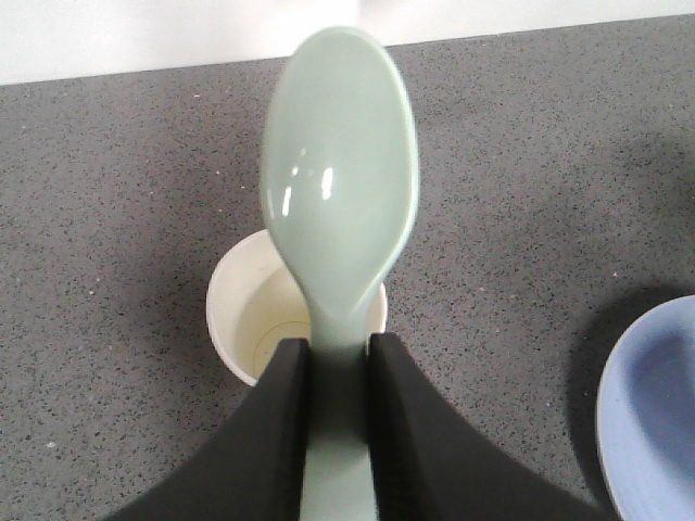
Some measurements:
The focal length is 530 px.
Question: Quick one: the surface at <262, 43> nearer the lens than the surface at <84, 270>? Answer yes or no.
Answer: no

Question: Quick one: depth of the surface at <485, 488> (cm)? Roughly is fine. Don't use digits.
Answer: six centimetres

Question: dist the surface at <477, 302> to the surface at <262, 43> (cm)? Roughly is fine. Don't use digits.
Answer: twenty-nine centimetres

Question: How far away does the surface at <450, 212> sit from the point where this was shot (cm)? Roughly is fine. Don't use digits.
Answer: forty-three centimetres

Question: Next, the distance between the surface at <608, 442> and the surface at <268, 288>. Answer in cm. Roughly is fine. Don't use digits.
Answer: twenty-three centimetres

